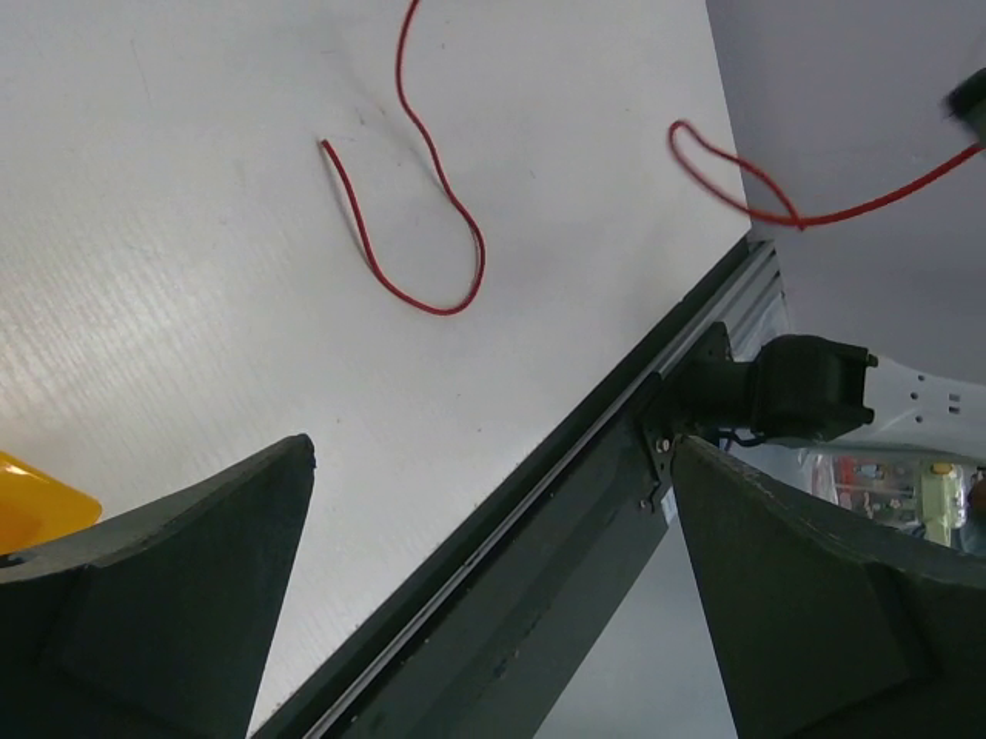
### In which lateral direction, left or right, does the yellow bin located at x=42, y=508 sit relative to the gripper?
left

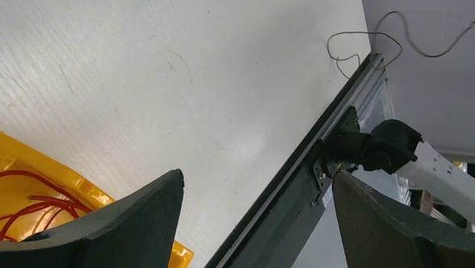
### In which lateral direction, left or right, does the yellow bin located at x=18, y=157 sit relative to the gripper?
left

